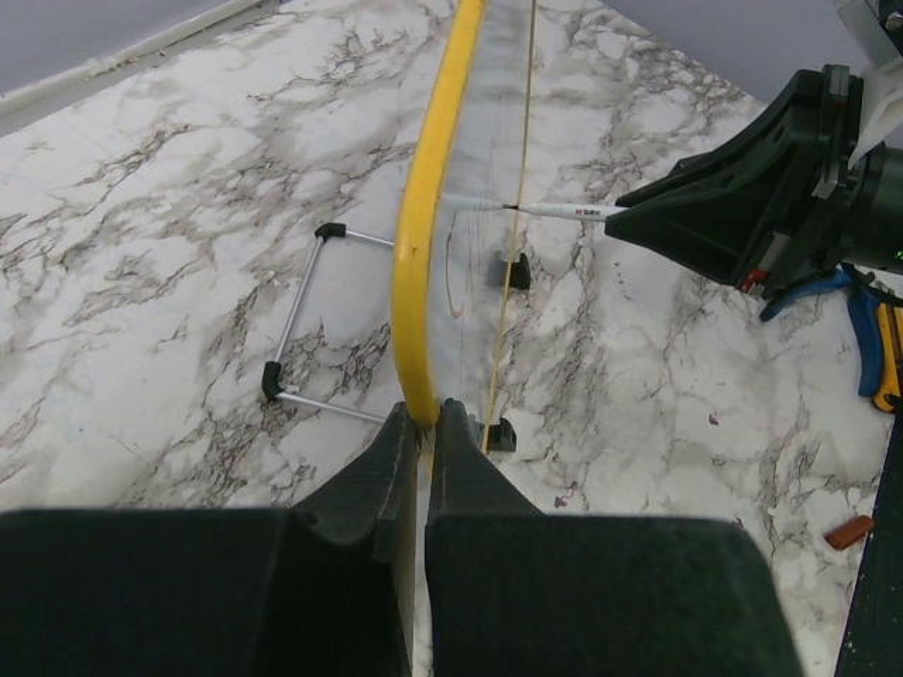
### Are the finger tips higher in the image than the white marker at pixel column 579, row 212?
no

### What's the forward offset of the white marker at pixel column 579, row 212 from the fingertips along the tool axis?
204 mm

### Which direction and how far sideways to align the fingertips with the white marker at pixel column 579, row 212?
84 mm to the right

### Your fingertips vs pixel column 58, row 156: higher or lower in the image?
lower

